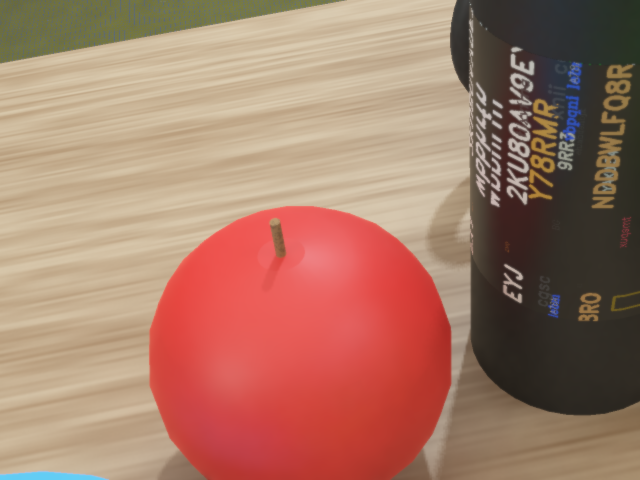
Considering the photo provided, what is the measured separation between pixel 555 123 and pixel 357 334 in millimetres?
63

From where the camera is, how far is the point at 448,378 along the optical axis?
0.225 meters

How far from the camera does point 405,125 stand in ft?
1.200

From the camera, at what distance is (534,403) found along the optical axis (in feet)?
0.846

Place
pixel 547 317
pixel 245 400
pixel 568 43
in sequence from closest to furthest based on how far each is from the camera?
pixel 568 43 → pixel 245 400 → pixel 547 317

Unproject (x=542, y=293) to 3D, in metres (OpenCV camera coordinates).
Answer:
(0.056, 0.013, 0.227)

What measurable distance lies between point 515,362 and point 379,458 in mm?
61

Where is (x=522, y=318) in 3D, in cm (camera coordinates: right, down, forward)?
(5.3, 2.1, 23.8)

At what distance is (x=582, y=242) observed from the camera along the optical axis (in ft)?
0.692

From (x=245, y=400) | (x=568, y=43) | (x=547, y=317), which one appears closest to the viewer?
(x=568, y=43)

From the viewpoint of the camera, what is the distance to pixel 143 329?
0.299 meters

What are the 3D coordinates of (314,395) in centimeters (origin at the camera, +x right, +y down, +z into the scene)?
(-0.1, 3.4, 19.8)

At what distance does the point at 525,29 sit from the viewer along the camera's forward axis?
0.183m

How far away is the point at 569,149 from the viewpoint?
0.639ft

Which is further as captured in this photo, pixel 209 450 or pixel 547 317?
pixel 547 317

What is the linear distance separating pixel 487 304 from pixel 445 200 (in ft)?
0.284

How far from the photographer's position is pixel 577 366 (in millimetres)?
241

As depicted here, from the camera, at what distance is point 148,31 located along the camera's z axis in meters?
2.207

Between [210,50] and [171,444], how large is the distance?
0.221m

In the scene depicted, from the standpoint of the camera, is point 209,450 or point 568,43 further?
point 209,450

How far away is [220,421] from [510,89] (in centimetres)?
9.7

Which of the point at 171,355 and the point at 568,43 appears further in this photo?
the point at 171,355

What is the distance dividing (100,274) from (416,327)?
0.492ft
